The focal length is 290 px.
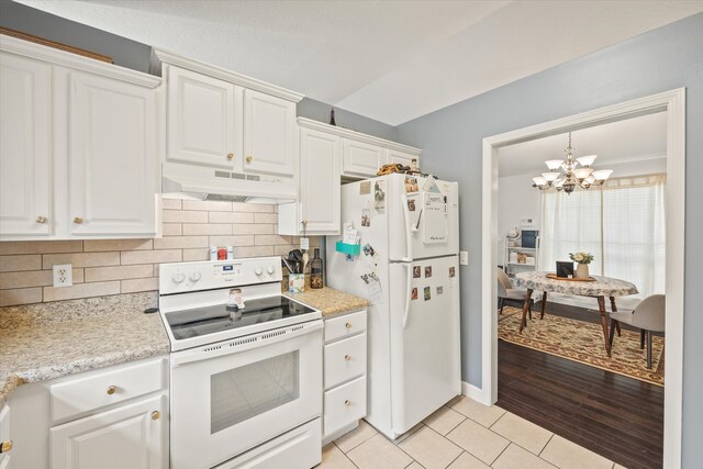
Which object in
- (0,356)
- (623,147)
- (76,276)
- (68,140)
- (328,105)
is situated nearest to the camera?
(0,356)

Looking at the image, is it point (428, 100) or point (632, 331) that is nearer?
point (428, 100)

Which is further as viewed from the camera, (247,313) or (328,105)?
(328,105)

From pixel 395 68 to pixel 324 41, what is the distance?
0.58 m

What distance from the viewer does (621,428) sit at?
2.05m

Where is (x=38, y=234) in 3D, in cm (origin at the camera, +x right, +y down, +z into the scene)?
(-137, 0, 126)

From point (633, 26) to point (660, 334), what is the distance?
4.12 m

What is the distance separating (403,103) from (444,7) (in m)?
1.15

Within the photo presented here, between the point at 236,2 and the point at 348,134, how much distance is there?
1.11 m

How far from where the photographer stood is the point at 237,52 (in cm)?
184

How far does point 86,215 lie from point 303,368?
4.38 ft

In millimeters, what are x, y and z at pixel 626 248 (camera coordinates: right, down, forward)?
(4394, 228, 4602)

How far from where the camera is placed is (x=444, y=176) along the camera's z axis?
2.67 m

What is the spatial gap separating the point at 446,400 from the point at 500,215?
16.3ft

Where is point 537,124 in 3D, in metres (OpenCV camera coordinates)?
(1.33, -0.79, 2.06)

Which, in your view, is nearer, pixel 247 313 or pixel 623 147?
pixel 247 313

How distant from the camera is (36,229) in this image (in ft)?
4.12

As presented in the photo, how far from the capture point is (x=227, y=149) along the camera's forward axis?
5.57 ft

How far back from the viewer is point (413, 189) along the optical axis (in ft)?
6.52

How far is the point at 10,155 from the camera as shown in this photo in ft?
3.92

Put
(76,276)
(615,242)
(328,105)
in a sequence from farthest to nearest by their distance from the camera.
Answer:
(615,242) > (328,105) > (76,276)

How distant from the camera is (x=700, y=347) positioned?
1.49 metres

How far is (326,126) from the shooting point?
2.20 m
